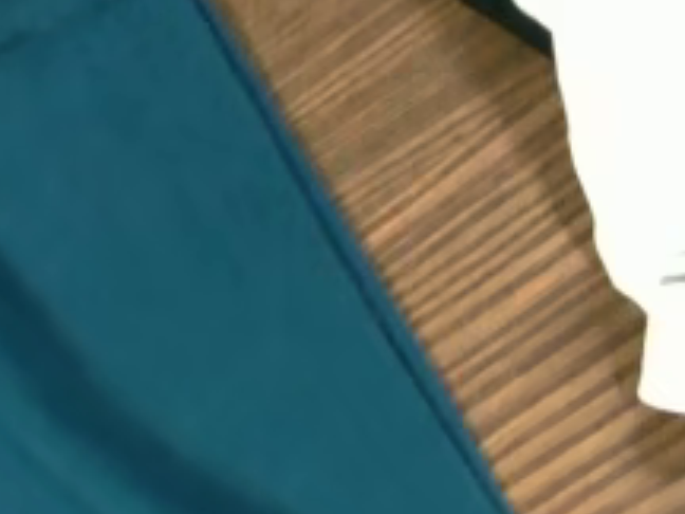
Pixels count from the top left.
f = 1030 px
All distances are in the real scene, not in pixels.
The direct distance between the point at (350, 337) and the point at (312, 334) works out to 1.0 cm.
The direct distance between the point at (96, 46) and the point at (252, 407) works out to 10.3 cm.
The direct distance between the point at (267, 169) and the point at (280, 122) works out to 1.2 cm.
The picture puts the point at (312, 334) at a depth of 27.3 cm.
The distance from the camera to the point at (280, 122) comes out to 26.8 cm.
The depth of the point at (252, 407) is 27.4 cm.
Relative to the camera, the point at (96, 46) sits at a depth of 26.3 cm.
In this image, the depth of the point at (267, 169) is roughly 26.8 cm.
